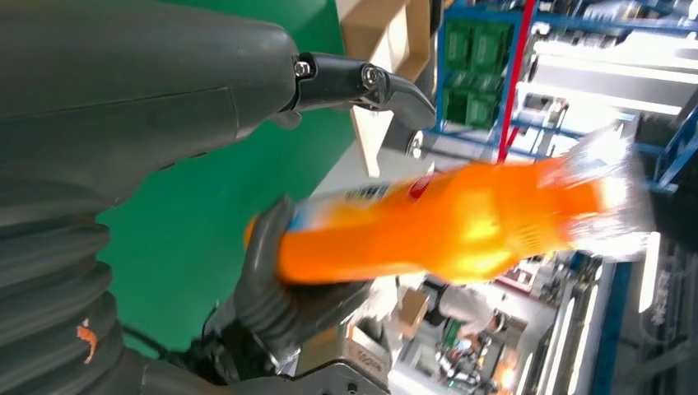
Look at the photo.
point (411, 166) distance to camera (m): 1.7
